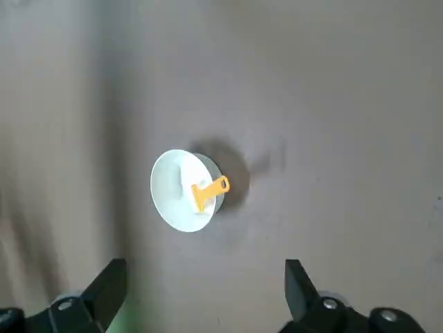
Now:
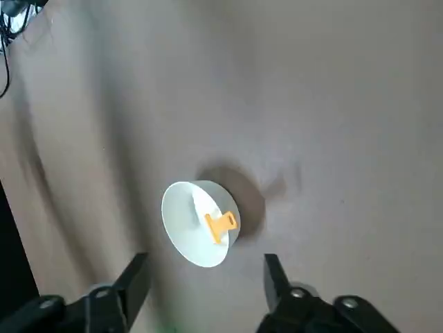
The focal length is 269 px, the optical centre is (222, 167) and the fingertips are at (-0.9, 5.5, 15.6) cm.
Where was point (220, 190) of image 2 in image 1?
[209, 162]
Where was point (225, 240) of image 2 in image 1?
[209, 209]
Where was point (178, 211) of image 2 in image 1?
[165, 181]
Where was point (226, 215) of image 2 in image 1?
[218, 180]
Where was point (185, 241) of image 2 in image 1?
[169, 209]
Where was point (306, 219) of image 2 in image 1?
[285, 194]
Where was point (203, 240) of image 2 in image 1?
[185, 210]
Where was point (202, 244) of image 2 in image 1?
[184, 213]
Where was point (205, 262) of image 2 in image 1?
[187, 228]
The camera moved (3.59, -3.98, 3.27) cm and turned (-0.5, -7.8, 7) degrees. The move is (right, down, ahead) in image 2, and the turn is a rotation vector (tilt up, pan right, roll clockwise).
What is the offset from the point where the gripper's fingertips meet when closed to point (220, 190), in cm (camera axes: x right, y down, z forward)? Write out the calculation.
Same point in image 1: (209, 162)
Lens distortion: small
Without the rotation = (209, 162) rotated by (0.5, 7.8, -7) degrees = (245, 159)
Shift in y = 159 − 190 = -31 px
Pixels from centre = 159 − 167 = -8 px
Depth = (focal length × move down − pixels from centre × move ahead) ÷ shift = (269 × (-3.98) − (-8) × 3.27) ÷ (-31) = (-1070.62 − (-26.16)) ÷ (-31) = -1044.46 ÷ (-31) = 33.7 cm
Right of the camera = (x − centre x) × depth ÷ focal length = (220 − 222) × 33.7 ÷ 269 = -0.3 cm
Down from the camera = (y − centre y) × depth ÷ focal length = (190 − 167) × 33.7 ÷ 269 = 2.9 cm
Offset = (right, down, depth) − fingertips = (-0.3, 2.9, 33.7) − (-0.9, 5.5, 15.6) = (0.6, -2.6, 18.1) cm
If I closed now, would that point be between the fingertips? no
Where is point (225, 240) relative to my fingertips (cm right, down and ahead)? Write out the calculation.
Same point in image 1: (209, 209)
Lens distortion: small
Without the rotation = (209, 209) rotated by (0.5, 7.8, -7) degrees = (251, 206)
Shift in y = 206 − 240 = -34 px
Pixels from centre = 206 − 167 = 39 px
Depth = (focal length × move down − pixels from centre × move ahead) ÷ shift = (269 × (-3.98) − 39 × 3.27) ÷ (-34) = (-1070.62 − 127.53) ÷ (-34) = -1198.15 ÷ (-34) = 35.2 cm
Right of the camera = (x − centre x) × depth ÷ focal length = (225 − 222) × 35.2 ÷ 269 = 0.4 cm
Down from the camera = (y − centre y) × depth ÷ focal length = (240 − 167) × 35.2 ÷ 269 = 9.6 cm
Offset = (right, down, depth) − fingertips = (0.4, 9.6, 35.2) − (-0.9, 5.5, 15.6) = (1.3, 4.1, 19.6) cm
If I closed now, would that point be between the fingertips? no
